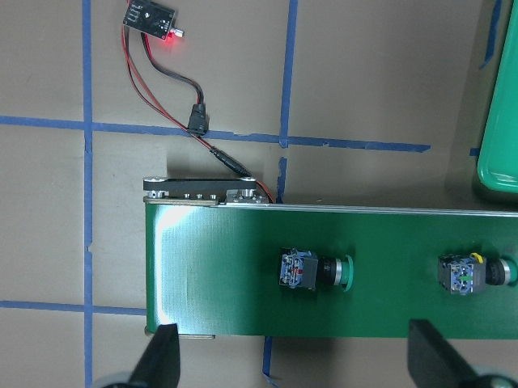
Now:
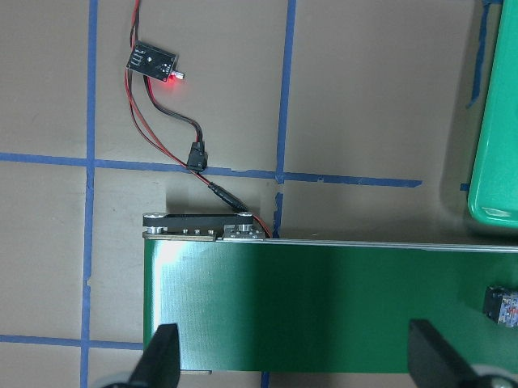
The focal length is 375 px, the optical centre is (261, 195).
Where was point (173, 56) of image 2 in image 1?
[172, 11]
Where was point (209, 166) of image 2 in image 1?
[210, 129]
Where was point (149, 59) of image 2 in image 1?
[146, 15]
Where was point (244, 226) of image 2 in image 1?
[247, 191]
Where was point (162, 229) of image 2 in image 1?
[163, 193]
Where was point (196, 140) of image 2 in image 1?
[197, 102]
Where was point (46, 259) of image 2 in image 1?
[46, 225]
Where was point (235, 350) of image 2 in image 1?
[239, 315]
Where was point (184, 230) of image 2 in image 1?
[186, 195]
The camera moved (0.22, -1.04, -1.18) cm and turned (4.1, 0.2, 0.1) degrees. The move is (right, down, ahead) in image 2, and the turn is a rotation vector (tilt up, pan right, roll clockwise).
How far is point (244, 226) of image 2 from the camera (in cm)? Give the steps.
In image 1: (247, 191)
Lens distortion: small
Corrected for the turn = (247, 191) rotated by (-4.1, -0.2, -0.1) degrees = (246, 218)
Parallax in y = 218 - 226 = -8 px, too small to triangulate
Depth ≈ 44.2 cm
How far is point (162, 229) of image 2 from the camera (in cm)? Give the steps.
In image 1: (163, 193)
Lens distortion: small
Corrected for the turn = (163, 193) rotated by (-4.1, -0.2, -0.1) degrees = (161, 220)
Parallax in y = 220 - 229 = -9 px, too small to triangulate
Depth ≈ 41.5 cm
